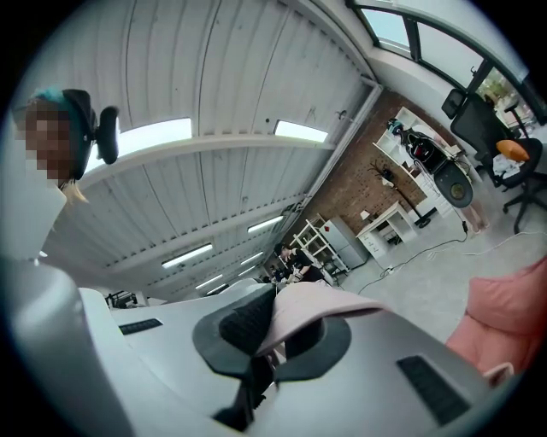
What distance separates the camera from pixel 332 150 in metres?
3.68

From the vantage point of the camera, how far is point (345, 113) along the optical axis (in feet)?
6.55

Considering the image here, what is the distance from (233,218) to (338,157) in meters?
3.56

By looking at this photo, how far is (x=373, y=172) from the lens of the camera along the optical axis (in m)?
2.97

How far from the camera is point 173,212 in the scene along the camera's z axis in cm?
218.4

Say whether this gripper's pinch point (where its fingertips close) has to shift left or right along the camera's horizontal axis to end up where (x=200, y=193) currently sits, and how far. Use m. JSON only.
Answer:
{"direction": "left", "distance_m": 1.490}

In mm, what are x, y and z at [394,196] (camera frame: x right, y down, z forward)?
(3108, -658, 2714)

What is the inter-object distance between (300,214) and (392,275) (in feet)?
14.10

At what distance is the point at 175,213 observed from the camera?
7.399 ft

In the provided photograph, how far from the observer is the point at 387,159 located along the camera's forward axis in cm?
253.1

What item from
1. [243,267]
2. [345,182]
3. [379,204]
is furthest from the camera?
[243,267]

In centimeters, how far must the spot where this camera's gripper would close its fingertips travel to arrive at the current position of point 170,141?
167.8

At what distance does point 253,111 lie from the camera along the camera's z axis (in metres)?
1.63

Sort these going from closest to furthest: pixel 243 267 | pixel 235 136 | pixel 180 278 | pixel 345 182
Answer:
pixel 235 136
pixel 345 182
pixel 180 278
pixel 243 267

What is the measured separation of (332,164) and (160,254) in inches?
210.94

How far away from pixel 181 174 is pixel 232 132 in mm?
1063

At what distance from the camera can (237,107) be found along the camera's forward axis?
1.45m

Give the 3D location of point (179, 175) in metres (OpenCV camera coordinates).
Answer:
(-1.568, -0.749, 1.756)

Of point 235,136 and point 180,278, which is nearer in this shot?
point 235,136

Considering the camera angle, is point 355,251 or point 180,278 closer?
point 355,251

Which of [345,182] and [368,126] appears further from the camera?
[345,182]

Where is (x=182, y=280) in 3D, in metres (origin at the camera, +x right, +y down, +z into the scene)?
(-4.128, 2.582, 4.676)

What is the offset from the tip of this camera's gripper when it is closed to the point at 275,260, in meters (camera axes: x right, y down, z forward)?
(-0.054, 2.053, 6.684)

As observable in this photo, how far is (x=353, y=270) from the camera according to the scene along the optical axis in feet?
12.22

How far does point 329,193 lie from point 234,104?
3859 mm

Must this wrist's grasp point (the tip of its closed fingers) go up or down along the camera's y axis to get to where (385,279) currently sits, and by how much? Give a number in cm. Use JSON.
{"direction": "down", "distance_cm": 103.3}

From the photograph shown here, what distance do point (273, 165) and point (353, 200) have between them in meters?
2.68
